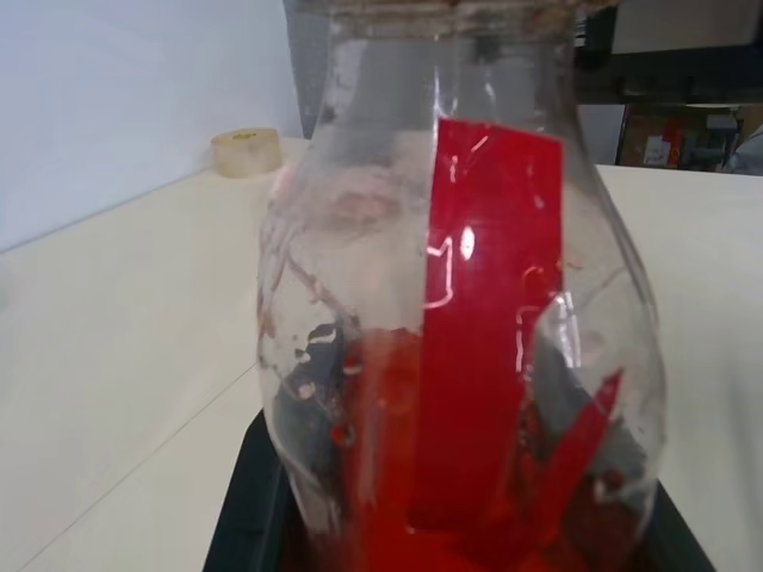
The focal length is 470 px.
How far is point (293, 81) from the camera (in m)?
0.910
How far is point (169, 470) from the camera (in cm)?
25.8
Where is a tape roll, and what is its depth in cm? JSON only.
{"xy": [244, 154], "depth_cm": 67.5}
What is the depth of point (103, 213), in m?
0.597
